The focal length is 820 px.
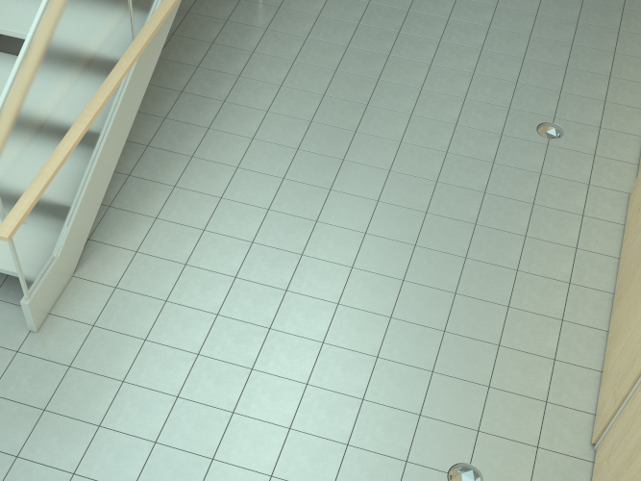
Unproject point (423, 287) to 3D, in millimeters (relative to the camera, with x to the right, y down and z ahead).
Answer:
(623, 283, 5193)

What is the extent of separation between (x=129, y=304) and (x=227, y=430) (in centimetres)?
108

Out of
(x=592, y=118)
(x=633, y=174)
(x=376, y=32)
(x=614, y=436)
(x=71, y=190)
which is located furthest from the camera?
(x=376, y=32)

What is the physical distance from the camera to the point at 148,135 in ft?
20.0

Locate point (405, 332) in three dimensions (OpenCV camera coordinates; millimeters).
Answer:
(496, 520, 4905)

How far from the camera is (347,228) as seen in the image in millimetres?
5536

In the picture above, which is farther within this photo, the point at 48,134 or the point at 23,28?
the point at 23,28

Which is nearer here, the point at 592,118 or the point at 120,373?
the point at 120,373

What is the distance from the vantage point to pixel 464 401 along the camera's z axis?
4553mm

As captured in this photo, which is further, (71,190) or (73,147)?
(71,190)

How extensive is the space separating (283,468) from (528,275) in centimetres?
209

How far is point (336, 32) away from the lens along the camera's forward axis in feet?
23.6

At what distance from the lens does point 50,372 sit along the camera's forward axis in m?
4.47

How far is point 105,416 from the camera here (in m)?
4.28

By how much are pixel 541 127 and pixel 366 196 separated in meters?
1.50

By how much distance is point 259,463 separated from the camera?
13.6 feet

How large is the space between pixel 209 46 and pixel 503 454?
4.04 m

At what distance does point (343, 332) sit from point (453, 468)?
3.53 feet

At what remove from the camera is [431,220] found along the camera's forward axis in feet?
18.5

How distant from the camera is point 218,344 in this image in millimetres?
4720

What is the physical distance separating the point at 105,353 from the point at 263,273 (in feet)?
3.65

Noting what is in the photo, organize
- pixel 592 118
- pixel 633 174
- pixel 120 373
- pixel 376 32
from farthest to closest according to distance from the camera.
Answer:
1. pixel 376 32
2. pixel 592 118
3. pixel 633 174
4. pixel 120 373

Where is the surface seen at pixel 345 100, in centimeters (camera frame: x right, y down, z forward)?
(16, -93, 654)
